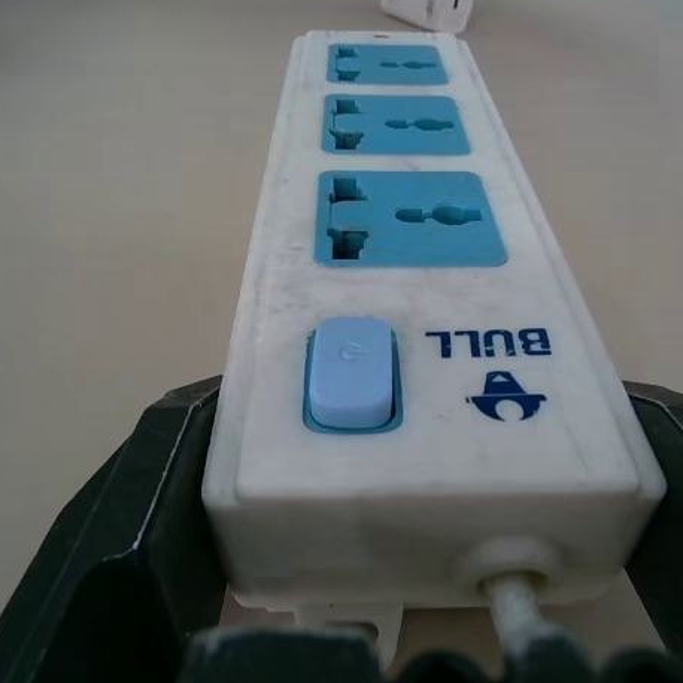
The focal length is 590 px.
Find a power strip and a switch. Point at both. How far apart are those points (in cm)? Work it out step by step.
Power strip: at (427, 431), depth ≈ 7.1 cm
Switch: at (351, 361), depth ≈ 7.4 cm
Offset across the image ≈ 1.2 cm
Depth offset = 7.4 − 7.1 = 0.3 cm
Straight-line distance = √(offset across the image² + depth offset²) = √(1.2² + 0.3²) = 1.2 cm
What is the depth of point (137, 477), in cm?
6.4
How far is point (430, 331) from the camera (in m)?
0.08
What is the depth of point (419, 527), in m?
0.07
